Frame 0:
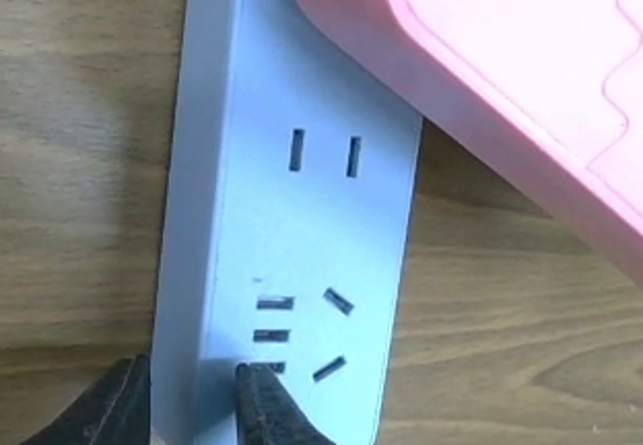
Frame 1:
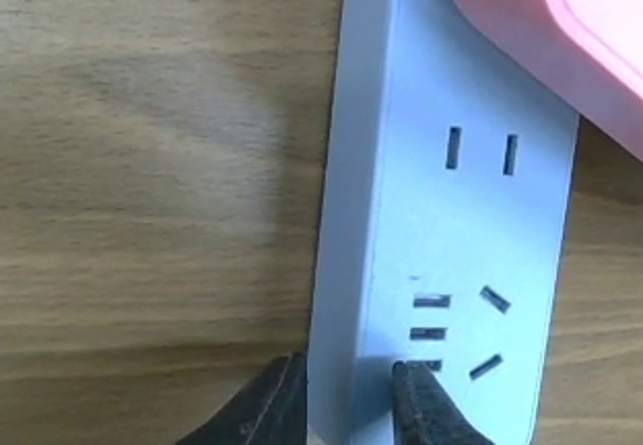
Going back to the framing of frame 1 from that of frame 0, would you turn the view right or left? Left
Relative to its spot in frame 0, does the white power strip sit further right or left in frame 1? Right
